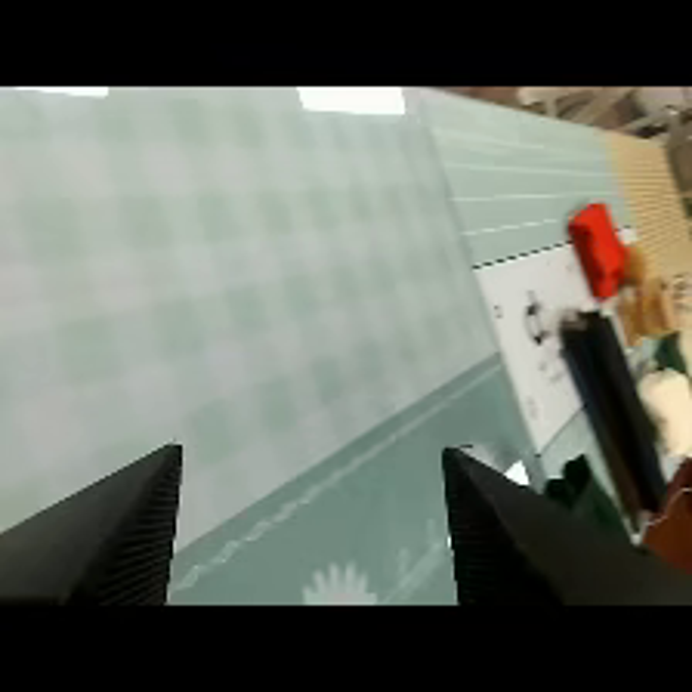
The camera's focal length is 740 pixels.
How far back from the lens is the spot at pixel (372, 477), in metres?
0.652m.
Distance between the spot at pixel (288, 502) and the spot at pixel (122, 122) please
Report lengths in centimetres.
30.1cm.
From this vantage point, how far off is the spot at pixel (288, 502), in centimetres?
55.7cm.
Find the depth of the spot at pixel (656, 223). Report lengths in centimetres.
209.3cm.
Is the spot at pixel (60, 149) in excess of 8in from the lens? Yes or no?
Yes.
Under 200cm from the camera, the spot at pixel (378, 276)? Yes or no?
Yes.
